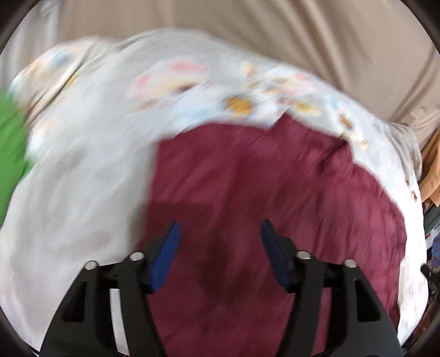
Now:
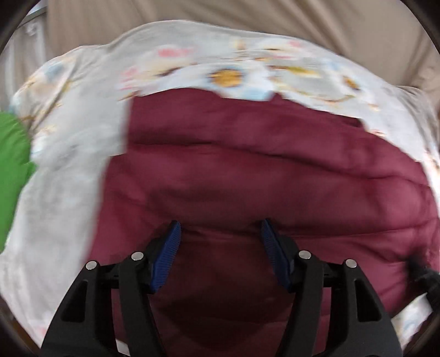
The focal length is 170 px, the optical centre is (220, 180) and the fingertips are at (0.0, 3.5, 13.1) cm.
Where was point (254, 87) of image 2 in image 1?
[261, 119]
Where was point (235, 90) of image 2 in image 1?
[244, 119]
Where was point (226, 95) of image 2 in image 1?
[236, 122]
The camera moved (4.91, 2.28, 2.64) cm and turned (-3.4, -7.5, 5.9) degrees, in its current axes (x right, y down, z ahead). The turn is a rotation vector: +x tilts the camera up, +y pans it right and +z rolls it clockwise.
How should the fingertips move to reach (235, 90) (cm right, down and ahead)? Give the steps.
Match in image 1: (244, 119)
Lens distortion: noticeable, but triangulation still works here
Without the rotation = (244, 119) rotated by (3.4, 7.5, -5.9) degrees = (261, 102)
Disparity in x = 261 − 235 = 26 px
Pixels from centre = 261 − 220 = 41 px
Depth = (focal length × move right − pixels from centre × move ahead) ÷ disparity = (170 × 4.91 − 41 × 2.64) ÷ 26 = (834.7 − 108.24) ÷ 26 = 726.46 ÷ 26 = 27.9 cm
Right of the camera ≈ 2.8 cm
Down from the camera ≈ -16.3 cm
From the fingertips = (right, down, depth) − fingertips = (2.8, -16.3, 27.9) − (0.0, 3.5, 13.1) = (2.8, -19.8, 14.8) cm
Between the fingers? no
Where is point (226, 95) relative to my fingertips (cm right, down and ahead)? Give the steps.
Match in image 1: (236, 122)
Lens distortion: small
Without the rotation = (236, 122) rotated by (3.4, 7.5, -5.9) degrees = (253, 107)
Disparity in x = 253 − 226 = 27 px
Pixels from centre = 253 − 220 = 33 px
Depth = (focal length × move right − pixels from centre × move ahead) ÷ disparity = (170 × 4.91 − 33 × 2.64) ÷ 27 = (834.7 − 87.12) ÷ 27 = 747.58 ÷ 27 = 27.7 cm
Right of the camera ≈ 1.1 cm
Down from the camera ≈ -15.2 cm
From the fingertips = (right, down, depth) − fingertips = (1.1, -15.2, 27.7) − (0.0, 3.5, 13.1) = (1.1, -18.7, 14.6) cm
Between the fingers? no
